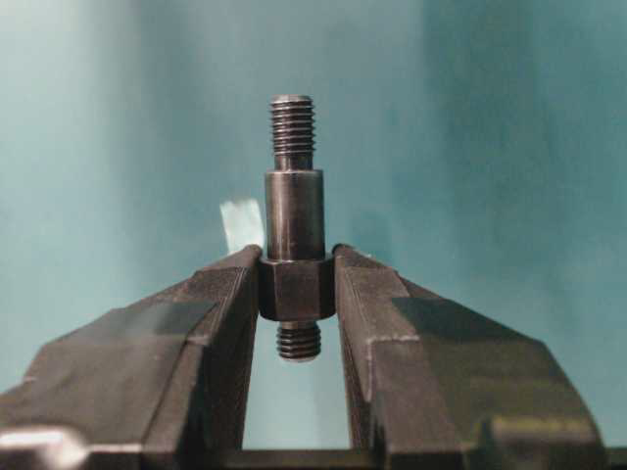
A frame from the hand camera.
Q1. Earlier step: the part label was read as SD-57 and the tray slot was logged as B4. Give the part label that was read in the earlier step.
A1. SD-57

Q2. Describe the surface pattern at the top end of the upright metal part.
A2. It has ridged screw threads running around it.

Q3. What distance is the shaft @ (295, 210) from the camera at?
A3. About 14.9cm from the camera.

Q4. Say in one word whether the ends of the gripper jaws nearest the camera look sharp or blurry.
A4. Blurry

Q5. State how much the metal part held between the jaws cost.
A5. I can't tell its price from the photo.

